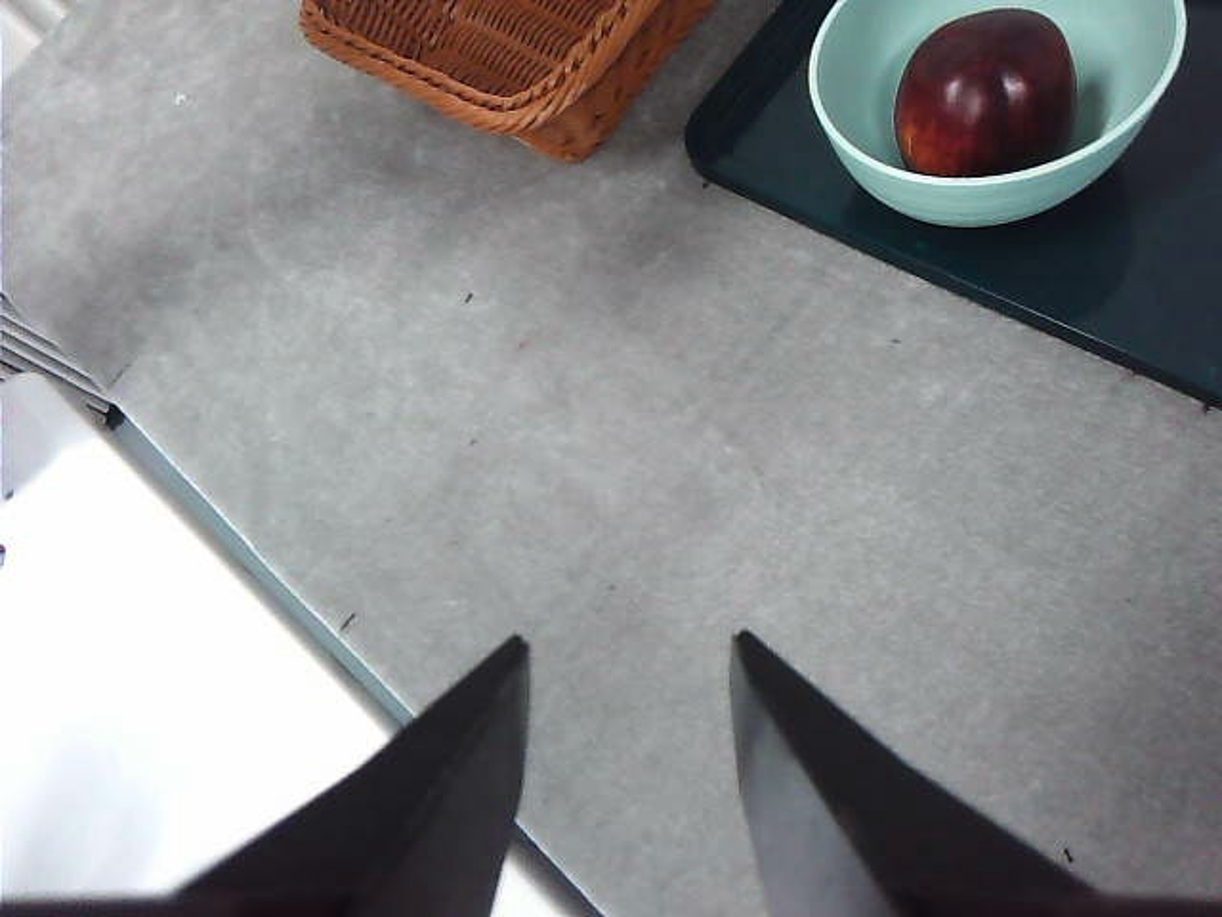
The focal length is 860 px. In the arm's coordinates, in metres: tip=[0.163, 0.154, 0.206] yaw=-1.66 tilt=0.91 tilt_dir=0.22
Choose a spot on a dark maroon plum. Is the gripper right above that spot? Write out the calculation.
Dark maroon plum: at (988, 90)
Spot straight below the gripper: (834, 796)
Gap right in the image ≈ 0.084 m
Gap up in the image ≈ 0.212 m
Image right, in the arm's axes = (cos(yaw), sin(yaw)) = (cos(-1.66), sin(-1.66)) = (-0.089, -0.996)
Image up, in the arm's axes = (-sin(yaw), cos(yaw)) = (0.996, -0.089)
Move = gap right × image right + gap up × image up = 0.084 × (-0.089, -0.996) + 0.212 × (0.996, -0.089) = (0.204, -0.103) m
New position = tip + move = (0.163, 0.154) + (0.204, -0.103) = (0.367, 0.051) m
Length of the move = √(0.204² + (-0.103)²) = 0.229 m
Lined up (within 0.02 m)? 0.229 ≥ 0.02, so no
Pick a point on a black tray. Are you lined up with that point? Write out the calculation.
Black tray: at (1127, 268)
Spot straight below the gripper: (834, 796)
Gap right in the image ≈ 0.123 m
Gap up in the image ≈ 0.171 m
Image right, in the arm's axes = (cos(yaw), sin(yaw)) = (cos(-1.66), sin(-1.66)) = (-0.089, -0.996)
Image up, in the arm's axes = (-sin(yaw), cos(yaw)) = (0.996, -0.089)
Move = gap right × image right + gap up × image up = 0.123 × (-0.089, -0.996) + 0.171 × (0.996, -0.089) = (0.159, -0.138) m
New position = tip + move = (0.163, 0.154) + (0.159, -0.138) = (0.322, 0.016) m
Length of the move = √(0.159² + (-0.138)²) = 0.211 m
Lined up (within 0.02 m)? 0.211 ≥ 0.02, so no
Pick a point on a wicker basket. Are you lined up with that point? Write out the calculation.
Wicker basket: at (506, 58)
Spot straight below the gripper: (834, 796)
Gap right in the image ≈ -0.126 m
Gap up in the image ≈ 0.362 m
Image right, in the arm's axes = (cos(yaw), sin(yaw)) = (cos(-1.66), sin(-1.66)) = (-0.089, -0.996)
Image up, in the arm's axes = (-sin(yaw), cos(yaw)) = (0.996, -0.089)
Move = gap right × image right + gap up × image up = -0.126 × (-0.089, -0.996) + 0.362 × (0.996, -0.089) = (0.372, 0.093) m
New position = tip + move = (0.163, 0.154) + (0.372, 0.093) = (0.535, 0.247) m
Length of the move = √(0.372² + 0.093²) = 0.383 m
Lined up (within 0.02 m)? 0.383 ≥ 0.02, so no
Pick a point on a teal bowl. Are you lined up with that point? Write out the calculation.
Teal bowl: at (850, 115)
Spot straight below the gripper: (834, 796)
Gap right in the image ≈ 0.039 m
Gap up in the image ≈ 0.239 m
Image right, in the arm's axes = (cos(yaw), sin(yaw)) = (cos(-1.66), sin(-1.66)) = (-0.089, -0.996)
Image up, in the arm's axes = (-sin(yaw), cos(yaw)) = (0.996, -0.089)
Move = gap right × image right + gap up × image up = 0.039 × (-0.089, -0.996) + 0.239 × (0.996, -0.089) = (0.235, -0.060) m
New position = tip + move = (0.163, 0.154) + (0.235, -0.060) = (0.398, 0.094) m
Length of the move = √(0.235² + (-0.060)²) = 0.243 m
Lined up (within 0.02 m)? 0.243 ≥ 0.02, so no
